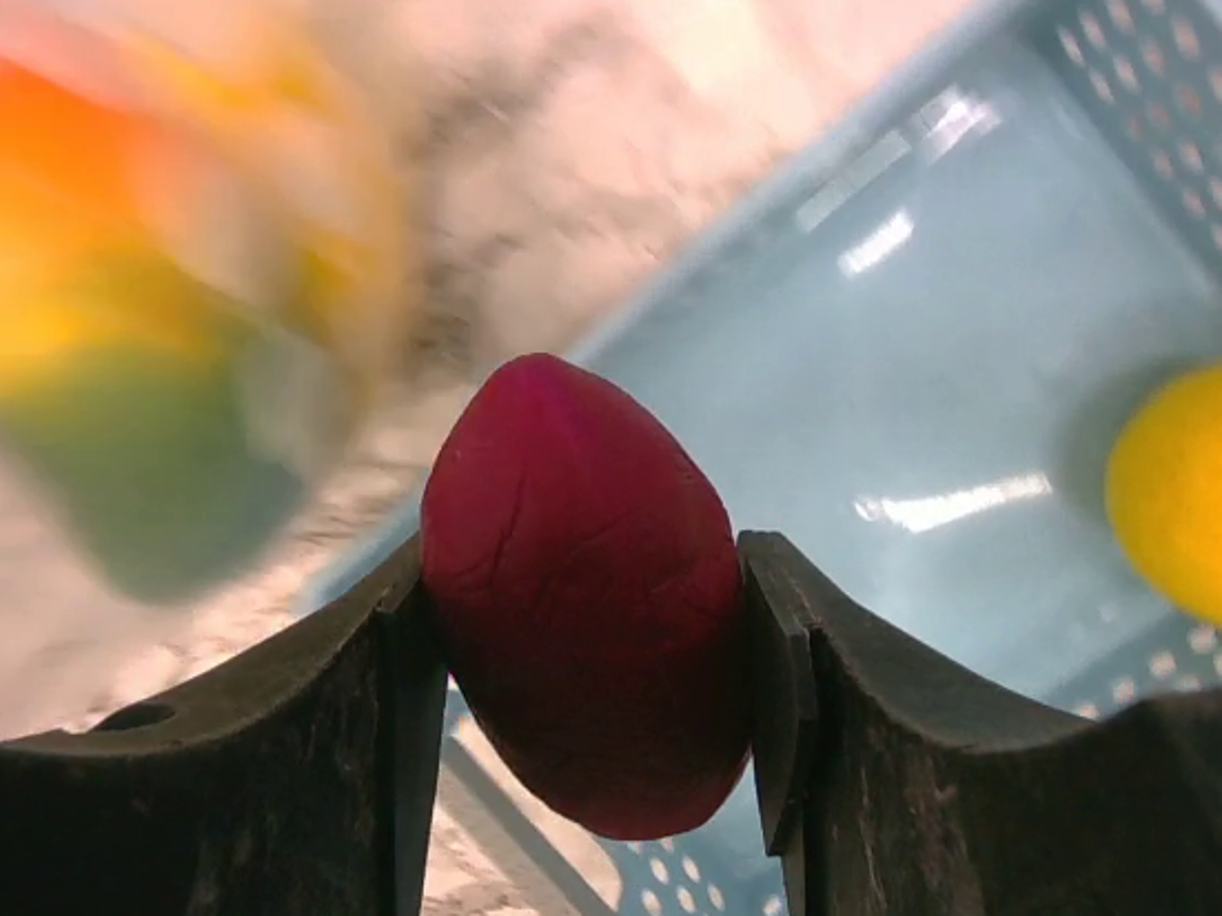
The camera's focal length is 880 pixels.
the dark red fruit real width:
4 cm.
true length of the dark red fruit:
7 cm.
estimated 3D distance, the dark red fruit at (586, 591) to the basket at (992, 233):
23 cm.
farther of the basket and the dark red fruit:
The basket.
